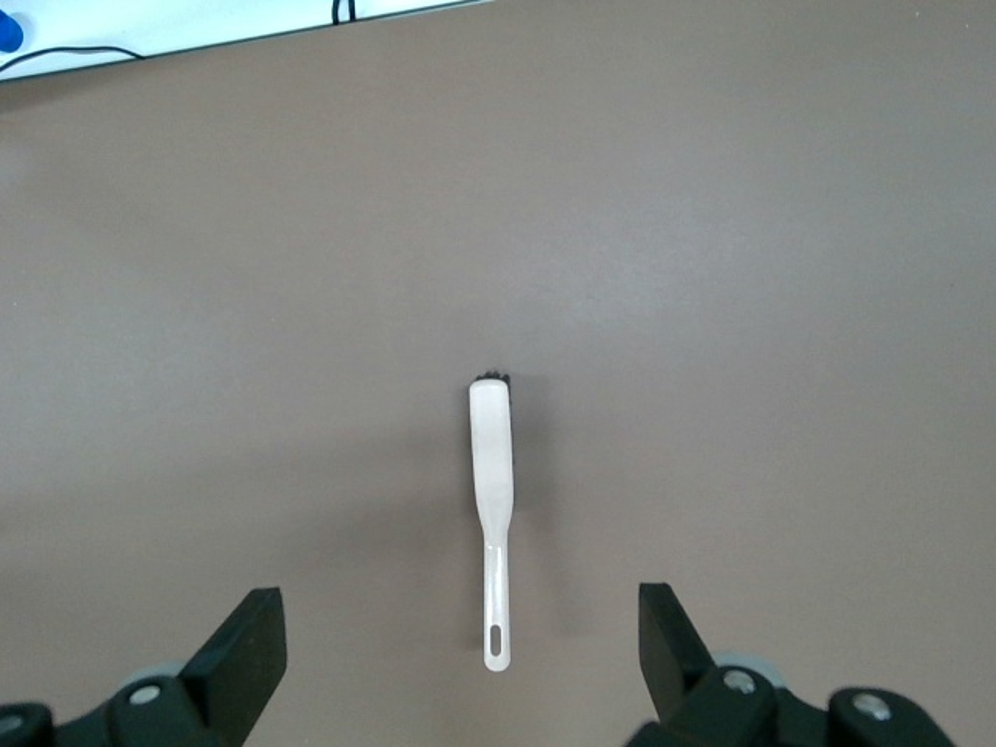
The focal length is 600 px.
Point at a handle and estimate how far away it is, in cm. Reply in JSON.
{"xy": [495, 553], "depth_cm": 59.6}
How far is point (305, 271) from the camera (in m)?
0.637
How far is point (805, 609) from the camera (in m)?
0.622
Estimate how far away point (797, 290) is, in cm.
60.0
